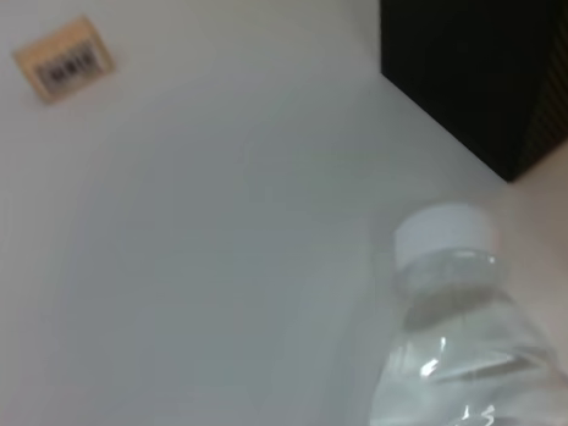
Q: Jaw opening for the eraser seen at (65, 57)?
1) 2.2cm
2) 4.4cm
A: 1)
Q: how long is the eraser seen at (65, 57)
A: 3.2cm
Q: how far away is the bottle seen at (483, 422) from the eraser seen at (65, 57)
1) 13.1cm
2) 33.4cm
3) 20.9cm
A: 3)
